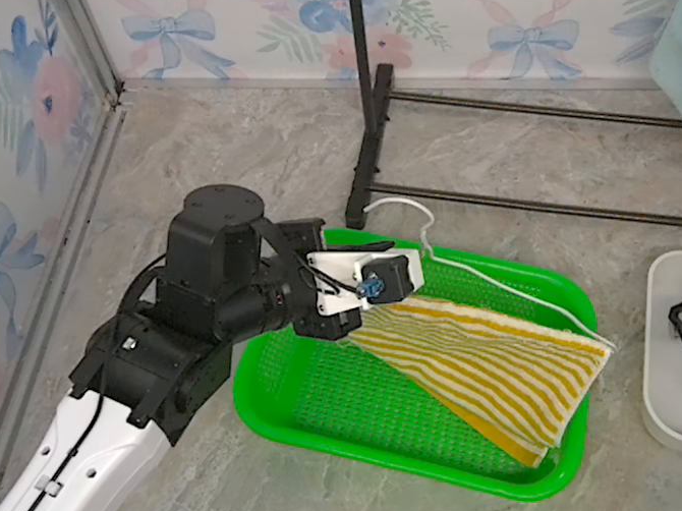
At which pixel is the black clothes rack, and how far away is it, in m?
(366, 107), 1.104 m
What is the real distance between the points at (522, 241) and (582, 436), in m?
0.32
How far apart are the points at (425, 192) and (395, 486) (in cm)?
40.4
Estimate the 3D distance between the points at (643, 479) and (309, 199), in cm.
56.8
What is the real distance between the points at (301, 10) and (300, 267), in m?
0.64
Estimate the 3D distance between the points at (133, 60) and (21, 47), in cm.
22.2
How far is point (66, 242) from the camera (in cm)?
109.8
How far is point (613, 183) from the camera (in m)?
1.12
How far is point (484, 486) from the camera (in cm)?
74.2
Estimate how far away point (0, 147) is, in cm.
98.0
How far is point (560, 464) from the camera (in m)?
0.80
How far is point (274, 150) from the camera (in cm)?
114.9
